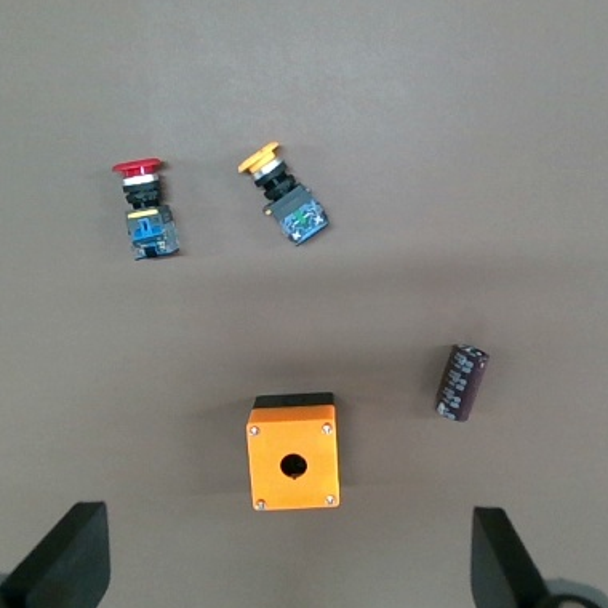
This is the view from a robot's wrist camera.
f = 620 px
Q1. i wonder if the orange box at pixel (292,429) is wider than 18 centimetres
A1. No

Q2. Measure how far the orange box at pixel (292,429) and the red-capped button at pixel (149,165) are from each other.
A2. 24.1 centimetres

